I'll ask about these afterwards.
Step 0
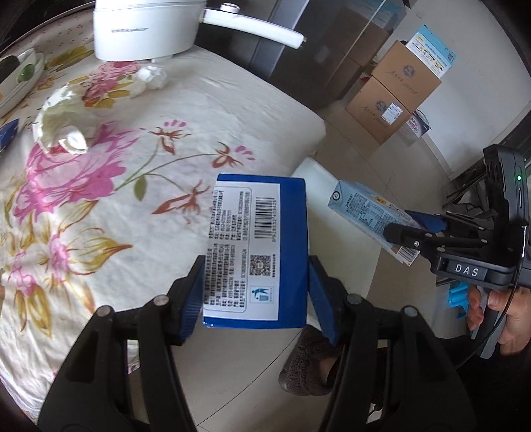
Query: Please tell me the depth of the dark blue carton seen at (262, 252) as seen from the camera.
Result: Seen from the camera, the dark blue carton seen at (262, 252) lies at a depth of 10.9 cm.
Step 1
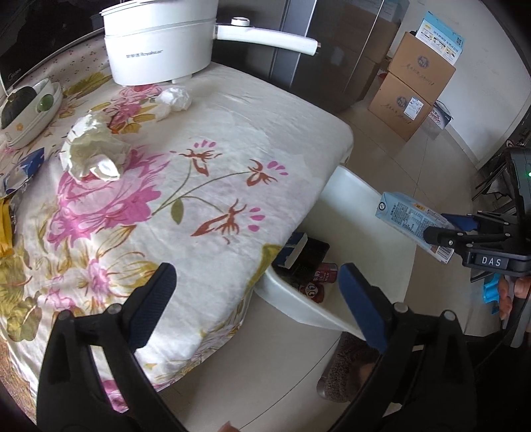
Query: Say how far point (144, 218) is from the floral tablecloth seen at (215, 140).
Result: Point (144, 218) and the floral tablecloth seen at (215, 140) are 12.6 cm apart.
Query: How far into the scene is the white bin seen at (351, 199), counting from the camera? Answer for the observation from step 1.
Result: The white bin seen at (351, 199) lies at roughly 34.5 cm from the camera.
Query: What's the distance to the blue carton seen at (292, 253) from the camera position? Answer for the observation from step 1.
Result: The blue carton seen at (292, 253) sits 42.2 cm from the camera.
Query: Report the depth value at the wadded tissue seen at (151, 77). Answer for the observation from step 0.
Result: From where the picture was taken, the wadded tissue seen at (151, 77) is about 19.8 cm away.
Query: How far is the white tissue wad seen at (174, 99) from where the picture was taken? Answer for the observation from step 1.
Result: Looking through the camera, the white tissue wad seen at (174, 99) is about 22.8 cm away.
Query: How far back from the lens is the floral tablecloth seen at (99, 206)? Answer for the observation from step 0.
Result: Measured from the camera, the floral tablecloth seen at (99, 206) is 14.2 cm away.
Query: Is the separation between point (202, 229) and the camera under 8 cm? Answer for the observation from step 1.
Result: No
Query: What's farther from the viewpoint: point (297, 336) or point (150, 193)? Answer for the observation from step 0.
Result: Of point (297, 336) and point (150, 193), the more distant from the viewpoint is point (297, 336).
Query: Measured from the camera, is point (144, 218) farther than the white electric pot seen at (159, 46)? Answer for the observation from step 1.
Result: No
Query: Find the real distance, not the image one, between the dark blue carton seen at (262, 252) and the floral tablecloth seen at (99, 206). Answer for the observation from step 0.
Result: The actual distance between the dark blue carton seen at (262, 252) and the floral tablecloth seen at (99, 206) is close to 14.9 cm.
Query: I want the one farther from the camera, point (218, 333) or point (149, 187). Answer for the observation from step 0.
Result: Between point (218, 333) and point (149, 187), the more distant from the lens is point (218, 333).
